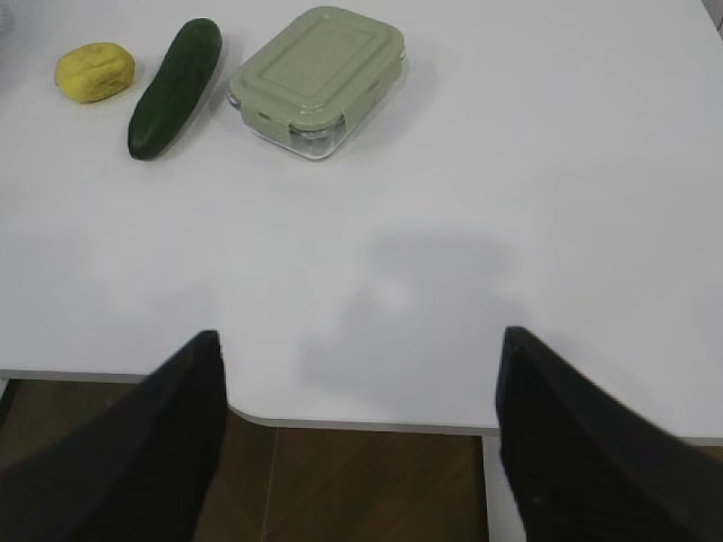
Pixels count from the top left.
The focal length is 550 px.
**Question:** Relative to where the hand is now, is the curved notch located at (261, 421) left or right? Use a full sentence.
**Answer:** In the photo, the curved notch located at (261, 421) is found to the left of the gripper.

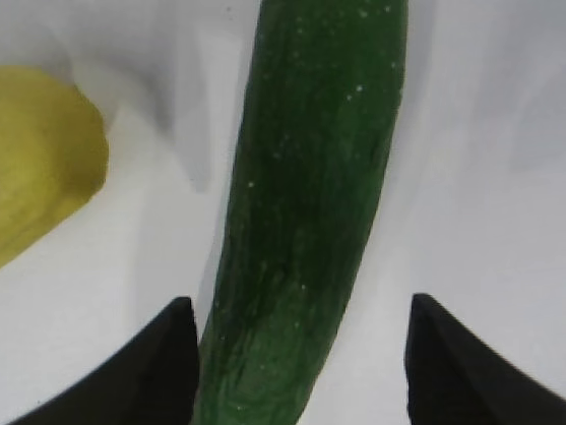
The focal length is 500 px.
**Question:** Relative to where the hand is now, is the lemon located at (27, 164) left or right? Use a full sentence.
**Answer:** In the photo, the lemon located at (27, 164) is found to the left of the gripper.

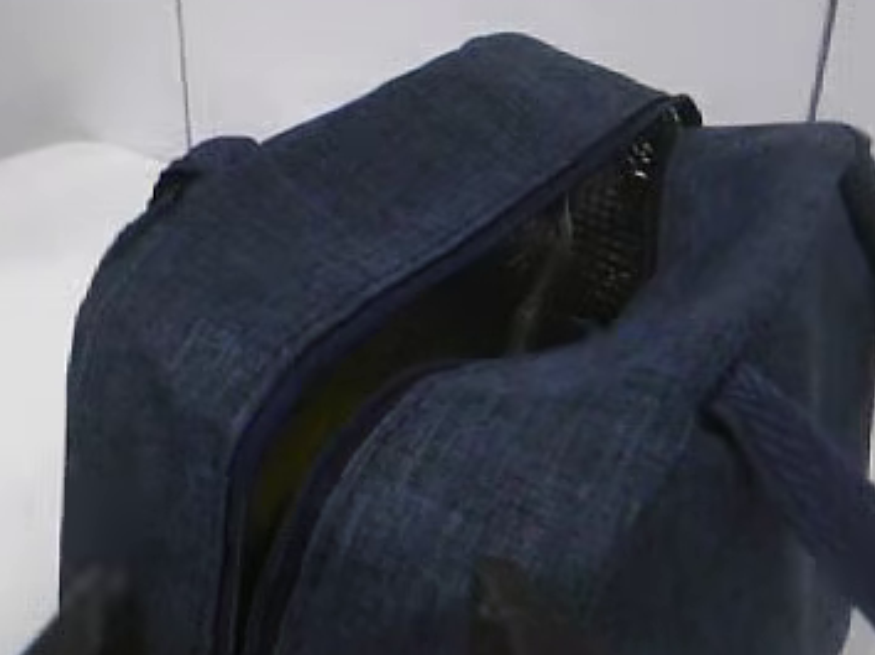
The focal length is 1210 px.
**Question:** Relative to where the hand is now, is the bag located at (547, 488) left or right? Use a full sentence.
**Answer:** In the photo, the bag located at (547, 488) is found to the right of the gripper.

